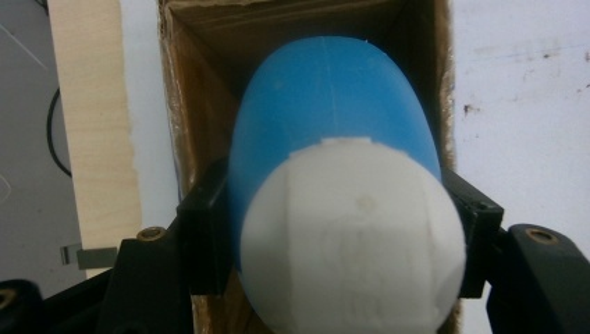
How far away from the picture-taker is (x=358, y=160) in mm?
64

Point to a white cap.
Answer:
(334, 144)

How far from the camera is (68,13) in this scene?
29.8cm

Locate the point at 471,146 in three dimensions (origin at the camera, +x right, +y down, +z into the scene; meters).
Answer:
(0.151, -0.018, 0.258)

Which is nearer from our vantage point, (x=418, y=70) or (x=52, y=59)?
(x=418, y=70)

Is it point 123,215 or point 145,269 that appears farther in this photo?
point 123,215

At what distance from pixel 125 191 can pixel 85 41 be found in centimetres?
15.4

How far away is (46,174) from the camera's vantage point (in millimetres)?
1016

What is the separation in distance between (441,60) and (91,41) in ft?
1.085

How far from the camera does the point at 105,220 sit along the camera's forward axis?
30.9 cm

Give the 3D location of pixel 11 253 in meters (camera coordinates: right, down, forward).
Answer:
(-0.987, 0.302, 1.046)

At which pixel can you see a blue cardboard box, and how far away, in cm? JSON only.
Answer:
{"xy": [202, 42], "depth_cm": 13.2}

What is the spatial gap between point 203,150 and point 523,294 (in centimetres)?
11.3

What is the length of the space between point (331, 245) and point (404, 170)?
0.89 inches

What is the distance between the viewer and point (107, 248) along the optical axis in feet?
1.017

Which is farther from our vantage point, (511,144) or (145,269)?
(511,144)

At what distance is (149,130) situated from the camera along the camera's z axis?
287mm

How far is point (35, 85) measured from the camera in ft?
3.277

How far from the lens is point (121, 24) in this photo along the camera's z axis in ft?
0.952
